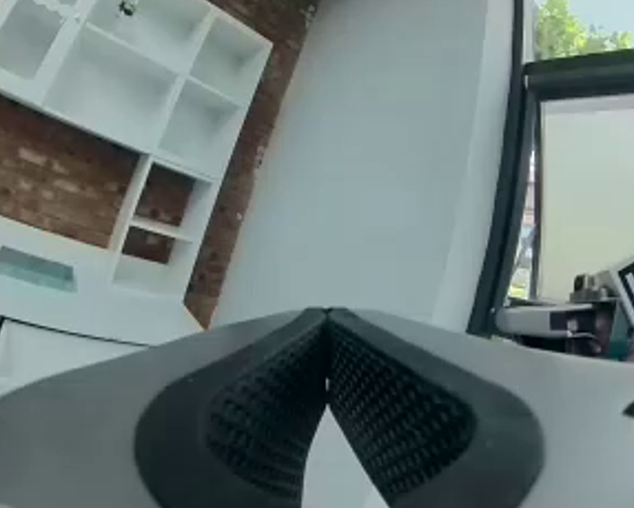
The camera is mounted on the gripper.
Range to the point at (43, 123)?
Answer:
Roughly 105.4 cm.
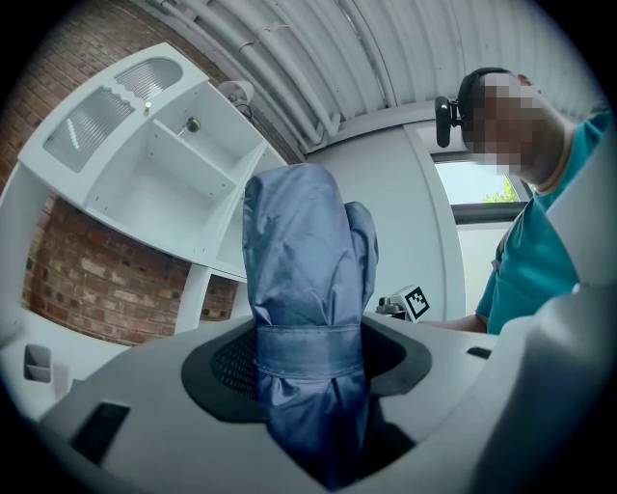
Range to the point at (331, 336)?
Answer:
Roughly 8.0 cm.
